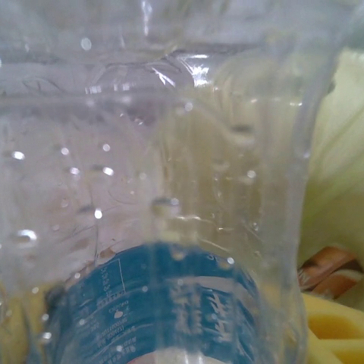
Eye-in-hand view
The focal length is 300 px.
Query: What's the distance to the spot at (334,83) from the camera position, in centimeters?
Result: 33.2 centimeters
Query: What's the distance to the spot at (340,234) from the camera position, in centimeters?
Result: 43.5 centimeters
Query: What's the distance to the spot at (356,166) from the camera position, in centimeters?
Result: 36.9 centimeters
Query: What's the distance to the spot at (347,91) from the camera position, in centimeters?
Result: 32.7 centimeters
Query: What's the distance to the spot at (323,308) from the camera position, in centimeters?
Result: 7.6 centimeters
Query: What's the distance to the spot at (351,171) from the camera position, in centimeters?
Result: 37.6 centimeters
